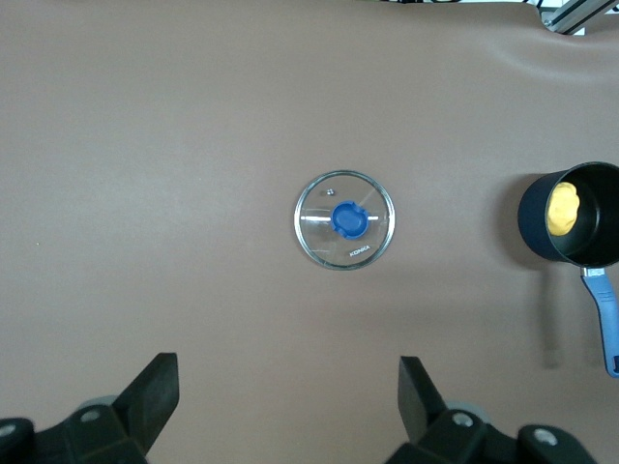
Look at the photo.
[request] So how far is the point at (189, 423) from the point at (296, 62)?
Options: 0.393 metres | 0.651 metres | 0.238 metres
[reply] 0.651 metres
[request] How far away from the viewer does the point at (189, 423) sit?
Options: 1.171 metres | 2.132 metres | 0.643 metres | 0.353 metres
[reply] 0.643 metres
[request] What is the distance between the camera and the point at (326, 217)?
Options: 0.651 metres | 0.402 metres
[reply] 0.651 metres
